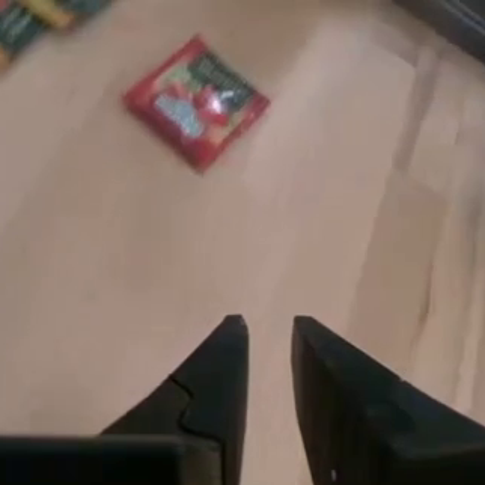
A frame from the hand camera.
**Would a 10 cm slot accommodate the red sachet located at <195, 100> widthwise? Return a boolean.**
true

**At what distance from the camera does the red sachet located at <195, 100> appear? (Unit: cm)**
30.2

